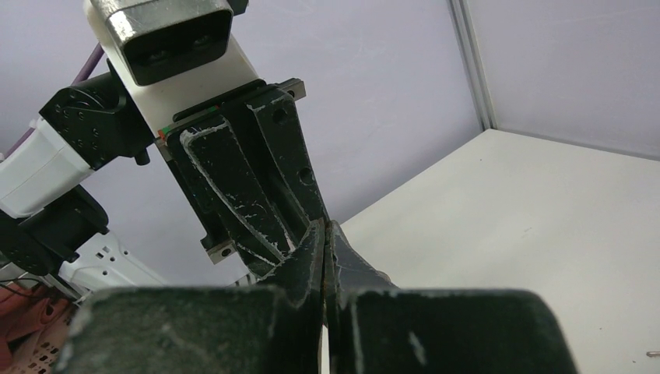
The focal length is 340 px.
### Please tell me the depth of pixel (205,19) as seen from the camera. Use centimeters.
approximately 12.1 centimeters

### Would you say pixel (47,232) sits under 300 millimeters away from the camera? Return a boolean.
false

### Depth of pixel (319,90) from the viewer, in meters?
approximately 0.738 meters

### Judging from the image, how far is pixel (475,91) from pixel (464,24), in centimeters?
approximately 16.9 centimeters

